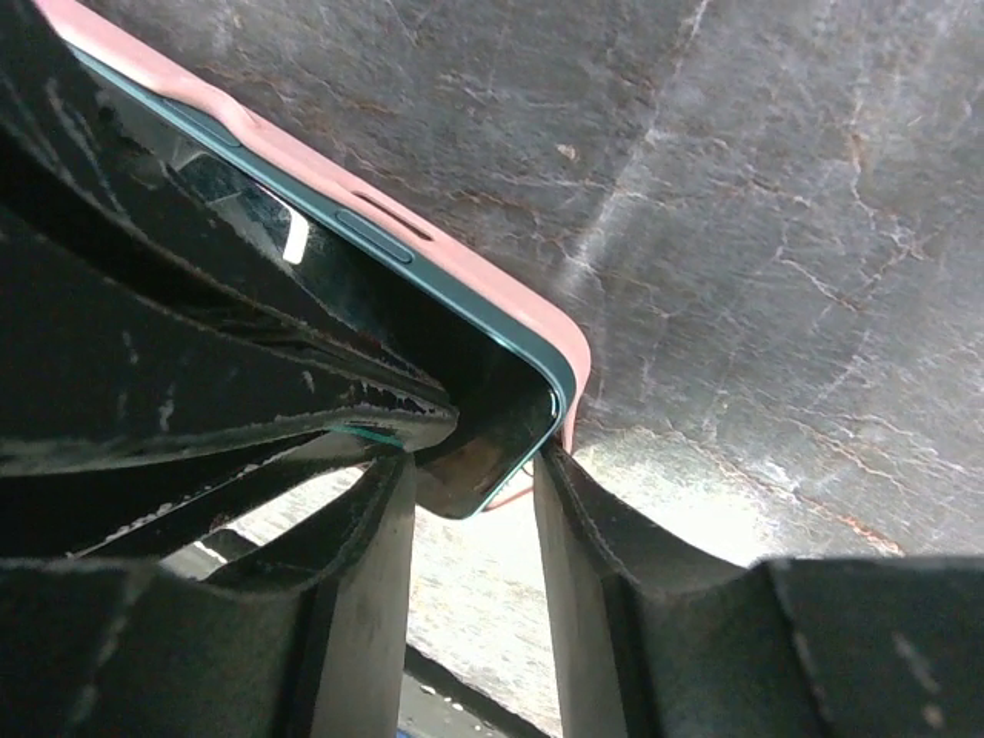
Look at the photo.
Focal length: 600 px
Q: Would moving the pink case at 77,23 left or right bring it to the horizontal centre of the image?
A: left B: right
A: B
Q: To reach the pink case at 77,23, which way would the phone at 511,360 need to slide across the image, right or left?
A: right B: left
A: B
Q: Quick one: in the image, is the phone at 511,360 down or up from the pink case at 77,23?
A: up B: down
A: B
